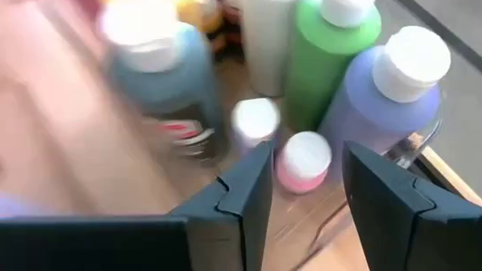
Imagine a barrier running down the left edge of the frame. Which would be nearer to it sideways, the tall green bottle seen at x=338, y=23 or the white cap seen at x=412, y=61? the tall green bottle
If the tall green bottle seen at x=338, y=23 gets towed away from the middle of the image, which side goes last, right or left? left
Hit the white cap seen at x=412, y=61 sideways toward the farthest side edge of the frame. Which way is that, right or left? left
